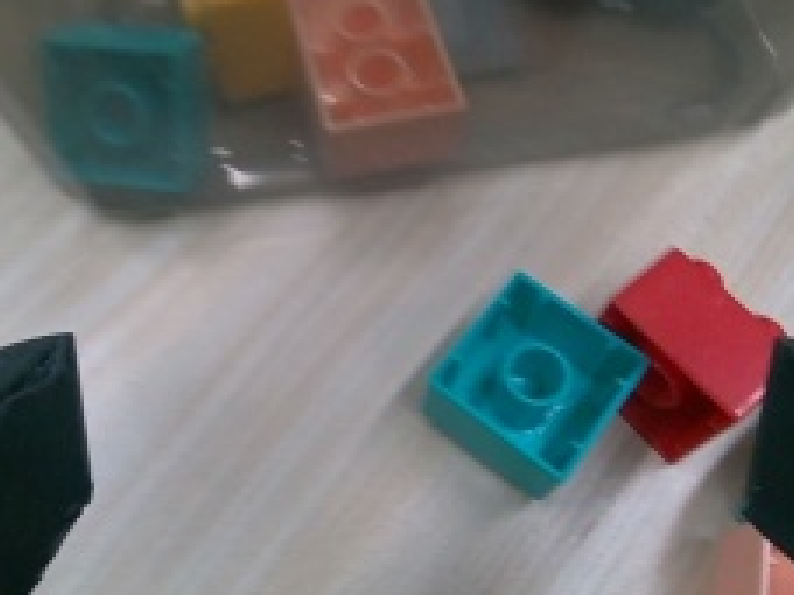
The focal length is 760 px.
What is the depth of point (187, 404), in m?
0.17
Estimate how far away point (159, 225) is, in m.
0.19
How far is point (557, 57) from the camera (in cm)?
17.0
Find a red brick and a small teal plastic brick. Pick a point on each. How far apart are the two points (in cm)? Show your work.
Red brick: at (690, 348), depth ≈ 14.2 cm
Small teal plastic brick: at (529, 383), depth ≈ 15.6 cm
Gap across the image ≈ 2.8 cm
Depth gap = 15.6 − 14.2 = 1.4 cm
Straight-line distance = √(gap across the image² + depth gap²) = √(2.8² + 1.4²) = 3.1 cm
